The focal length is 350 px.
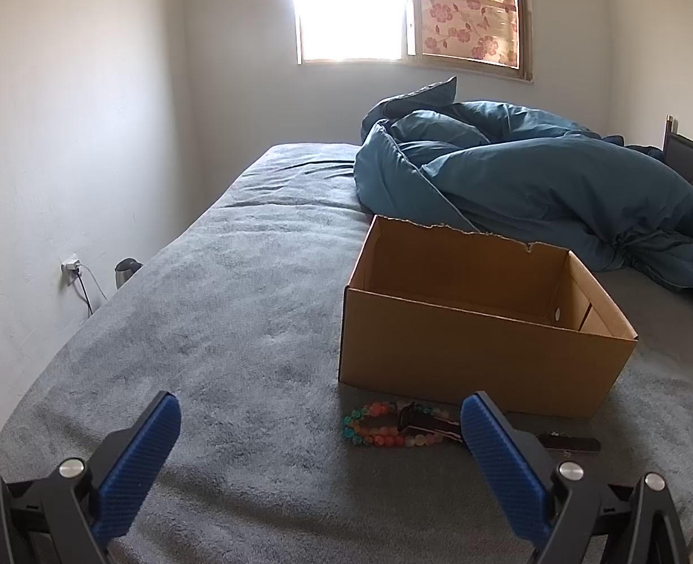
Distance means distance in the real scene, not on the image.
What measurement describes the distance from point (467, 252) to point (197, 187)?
2.028 meters

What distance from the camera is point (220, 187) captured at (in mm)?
2166

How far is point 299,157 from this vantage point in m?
1.185

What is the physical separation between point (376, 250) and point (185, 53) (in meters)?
2.067

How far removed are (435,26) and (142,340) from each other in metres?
2.178

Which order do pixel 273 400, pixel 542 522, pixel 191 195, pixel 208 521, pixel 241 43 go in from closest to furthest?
pixel 542 522, pixel 208 521, pixel 273 400, pixel 241 43, pixel 191 195

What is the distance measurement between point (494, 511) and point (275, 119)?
2.142 meters

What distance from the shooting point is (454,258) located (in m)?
0.483

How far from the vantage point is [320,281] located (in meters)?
0.526

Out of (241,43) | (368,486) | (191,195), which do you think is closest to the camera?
(368,486)

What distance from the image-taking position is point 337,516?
0.213 meters

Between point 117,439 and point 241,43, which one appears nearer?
point 117,439

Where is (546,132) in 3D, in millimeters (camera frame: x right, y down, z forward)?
(496, -371, 700)

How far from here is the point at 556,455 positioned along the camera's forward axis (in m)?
0.261

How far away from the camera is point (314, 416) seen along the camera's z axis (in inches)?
11.88

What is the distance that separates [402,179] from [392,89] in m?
1.416

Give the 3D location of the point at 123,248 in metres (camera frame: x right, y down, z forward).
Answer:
(-1.027, -0.170, 1.377)

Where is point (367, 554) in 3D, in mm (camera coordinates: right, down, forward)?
(19, 186, 187)

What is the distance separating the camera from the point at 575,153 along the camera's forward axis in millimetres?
571

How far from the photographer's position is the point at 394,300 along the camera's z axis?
288mm

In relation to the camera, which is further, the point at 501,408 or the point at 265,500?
the point at 501,408

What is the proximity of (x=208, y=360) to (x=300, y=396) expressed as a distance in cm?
11.6

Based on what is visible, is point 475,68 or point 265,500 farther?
point 475,68
